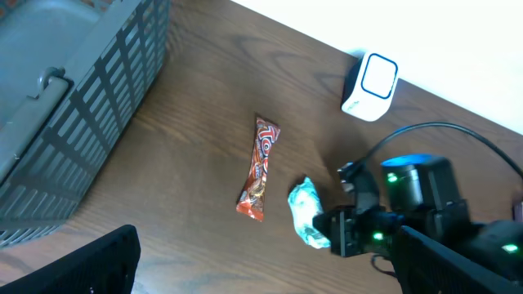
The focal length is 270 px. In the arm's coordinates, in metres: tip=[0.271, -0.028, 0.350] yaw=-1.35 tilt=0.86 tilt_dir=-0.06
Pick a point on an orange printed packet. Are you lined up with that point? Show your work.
Orange printed packet: pixel (249, 207)
Where the gripper would land if lowered vertically: (191, 243)
Gap right in the picture ~ 0.089 m
Gap up in the picture ~ 0.060 m
Picture right, in the arm's axes = (cos(yaw), sin(yaw)) = (cos(-1.35), sin(-1.35)) = (0.219, -0.976)
Picture up, in the arm's axes = (-sin(yaw), cos(yaw)) = (0.976, 0.219)
Move = gap right * picture right + gap up * picture up = 0.089 * (0.219, -0.976) + 0.060 * (0.976, 0.219) = (0.078, -0.074) m
Target = tip + move = (0.271, -0.028) + (0.078, -0.074) = (0.349, -0.102) m
Length of the move = sqrt(0.078**2 + (-0.074)**2) = 0.108 m
Lined up (within 0.02 m)? 0.108 >= 0.02, so no
